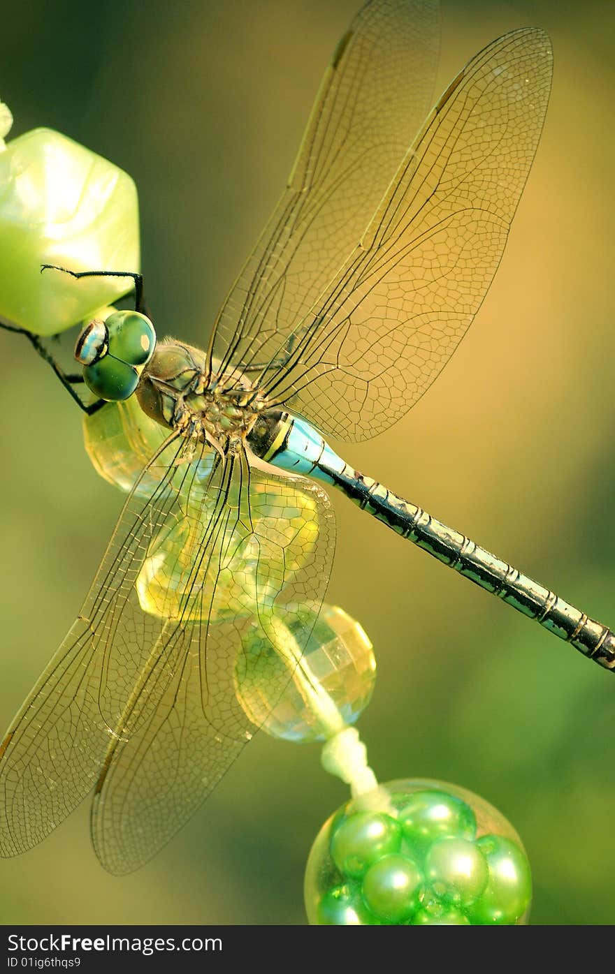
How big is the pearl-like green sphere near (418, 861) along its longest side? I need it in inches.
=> Best guess, 0.9 in.
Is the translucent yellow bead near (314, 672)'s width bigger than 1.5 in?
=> no
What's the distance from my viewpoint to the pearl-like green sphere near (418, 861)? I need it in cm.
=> Approximately 13.3 cm.
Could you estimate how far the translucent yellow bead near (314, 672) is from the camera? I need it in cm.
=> Maybe 14.2 cm.
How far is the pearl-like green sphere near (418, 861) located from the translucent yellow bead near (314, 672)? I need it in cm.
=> Estimated: 2.3 cm.
